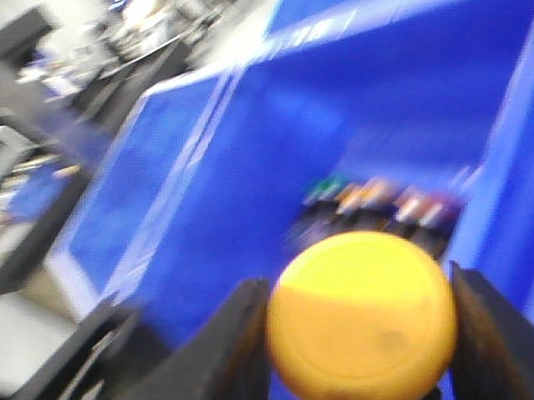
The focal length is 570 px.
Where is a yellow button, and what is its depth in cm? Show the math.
Location: (361, 310)
Endpoints: (267, 326), (455, 326)
Apparent size = 455 - 267 = 188 px
Real size ~ 3.0 cm
Depth = focal length * real size / apparent size = 570 * 3.0 / 188 = 9.1 cm
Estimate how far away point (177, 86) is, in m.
0.841
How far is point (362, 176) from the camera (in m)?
0.637
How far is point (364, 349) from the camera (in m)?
0.094
